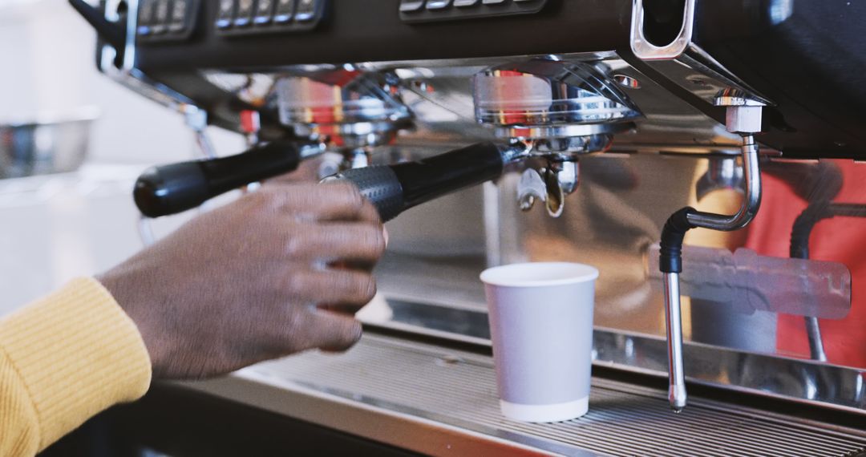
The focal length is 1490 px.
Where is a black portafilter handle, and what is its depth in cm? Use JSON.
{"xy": [210, 177], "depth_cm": 101.2}
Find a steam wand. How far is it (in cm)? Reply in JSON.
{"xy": [695, 218], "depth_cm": 85.5}
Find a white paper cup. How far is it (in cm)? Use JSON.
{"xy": [541, 338], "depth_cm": 89.9}
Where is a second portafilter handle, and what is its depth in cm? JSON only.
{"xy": [430, 175], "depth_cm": 87.9}
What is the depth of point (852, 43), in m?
0.731
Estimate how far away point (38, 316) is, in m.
0.698
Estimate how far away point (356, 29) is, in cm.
91.5
